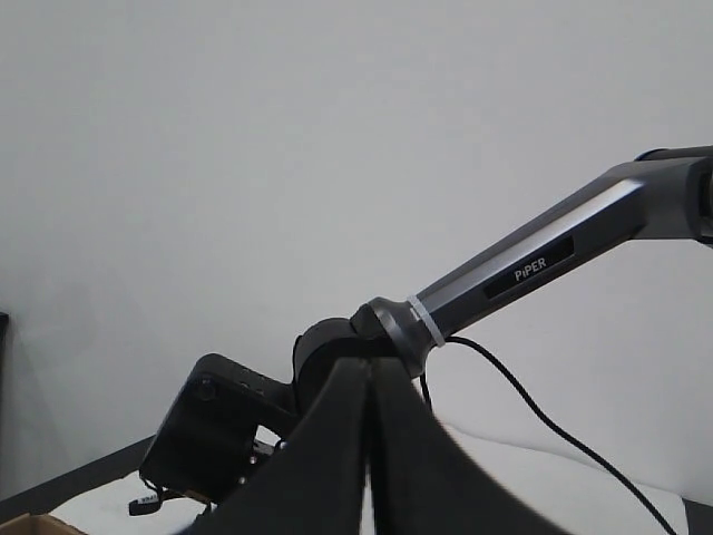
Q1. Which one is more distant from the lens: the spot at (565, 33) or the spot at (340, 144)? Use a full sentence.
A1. Between the spot at (565, 33) and the spot at (340, 144), the one lying at greater depth is the spot at (340, 144).

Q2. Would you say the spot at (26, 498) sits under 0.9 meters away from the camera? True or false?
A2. True

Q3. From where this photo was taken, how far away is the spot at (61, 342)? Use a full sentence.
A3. The spot at (61, 342) sits 1.230 meters from the camera.

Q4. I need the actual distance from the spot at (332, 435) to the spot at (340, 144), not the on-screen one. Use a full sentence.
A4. Going straight from the spot at (332, 435) to the spot at (340, 144) covers 0.790 meters.

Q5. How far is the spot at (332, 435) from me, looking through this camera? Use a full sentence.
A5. The spot at (332, 435) has a depth from the camera of 0.084 meters.

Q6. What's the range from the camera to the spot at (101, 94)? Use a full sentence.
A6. The spot at (101, 94) appears at a camera distance of 1.092 meters.

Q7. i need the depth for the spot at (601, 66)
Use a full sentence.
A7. The distance between the lens and the spot at (601, 66) is 0.658 meters.

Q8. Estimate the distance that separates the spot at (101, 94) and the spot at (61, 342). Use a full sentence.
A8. The Euclidean distance from the spot at (101, 94) to the spot at (61, 342) measures 0.553 meters.

